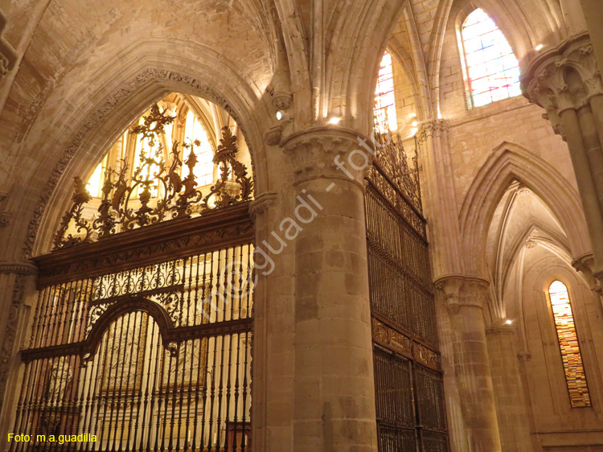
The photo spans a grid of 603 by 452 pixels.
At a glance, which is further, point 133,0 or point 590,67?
point 133,0

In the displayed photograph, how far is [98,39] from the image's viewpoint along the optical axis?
11.2 meters

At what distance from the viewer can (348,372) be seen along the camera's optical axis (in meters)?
6.54

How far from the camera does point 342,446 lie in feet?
20.3

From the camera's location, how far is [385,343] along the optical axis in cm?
845

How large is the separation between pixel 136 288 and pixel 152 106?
3987mm

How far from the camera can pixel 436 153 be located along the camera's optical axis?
12.8 meters

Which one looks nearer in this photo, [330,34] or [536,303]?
[330,34]

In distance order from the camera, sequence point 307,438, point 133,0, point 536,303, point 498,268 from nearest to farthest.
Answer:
point 307,438
point 133,0
point 498,268
point 536,303

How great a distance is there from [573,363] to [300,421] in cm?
1643

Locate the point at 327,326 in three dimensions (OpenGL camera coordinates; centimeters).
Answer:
(30, -116, -672)

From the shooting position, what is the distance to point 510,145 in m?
12.5

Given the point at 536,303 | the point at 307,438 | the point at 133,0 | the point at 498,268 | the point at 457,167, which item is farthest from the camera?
the point at 536,303

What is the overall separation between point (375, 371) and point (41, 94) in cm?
828

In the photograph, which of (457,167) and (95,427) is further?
(457,167)

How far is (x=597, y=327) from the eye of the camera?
767 inches

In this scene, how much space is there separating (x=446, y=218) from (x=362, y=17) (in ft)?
17.7

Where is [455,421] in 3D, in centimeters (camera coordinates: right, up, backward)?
(289, -367, -1086)

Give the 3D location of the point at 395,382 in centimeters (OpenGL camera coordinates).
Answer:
(141, -233, -864)

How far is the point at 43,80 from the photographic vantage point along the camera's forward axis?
1116 centimetres

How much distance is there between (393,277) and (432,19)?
722 centimetres

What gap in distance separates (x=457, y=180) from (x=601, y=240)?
701 cm

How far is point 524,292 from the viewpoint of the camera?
21.5m
